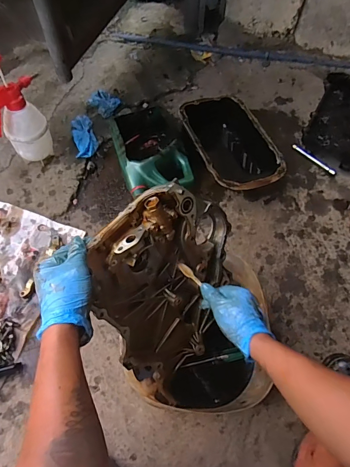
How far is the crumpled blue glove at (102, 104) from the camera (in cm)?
119.1
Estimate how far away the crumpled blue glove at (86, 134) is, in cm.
111.7
